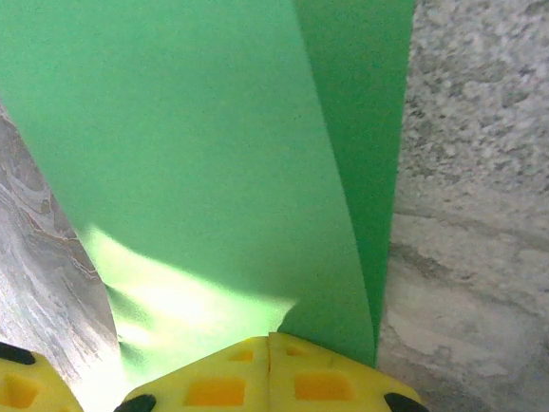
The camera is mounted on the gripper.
Prompt: Which is farther away in this picture, the point at (53, 234) or the point at (213, 403)?
Response: the point at (53, 234)

Prompt: Is the point at (147, 176) less than 0.2 meters away from where the picture was taken? Reply YES or NO.
Response: YES

Prompt: Estimate depth: the point at (108, 366). A rough figure will do.
Response: 0.15 meters

Prompt: The point at (81, 360) — depth? A rough figure will do.
Response: 0.17 meters

Prompt: Is the point at (28, 342) at a shallower depth than the point at (243, 17)? Reply YES or NO.
Response: NO

